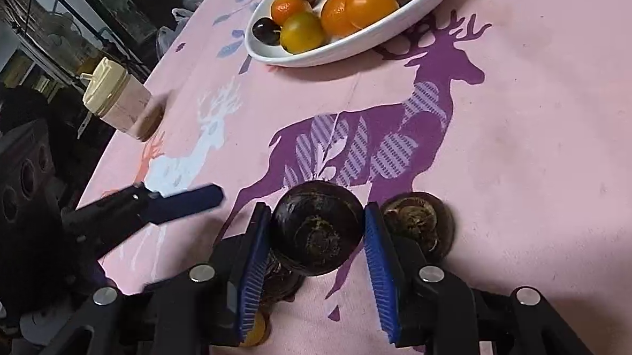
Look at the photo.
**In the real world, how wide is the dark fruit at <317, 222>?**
~3.1 centimeters.

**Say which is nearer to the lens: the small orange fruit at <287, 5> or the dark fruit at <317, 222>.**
The dark fruit.

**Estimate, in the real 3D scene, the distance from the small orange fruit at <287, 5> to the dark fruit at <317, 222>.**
~25.9 centimeters.

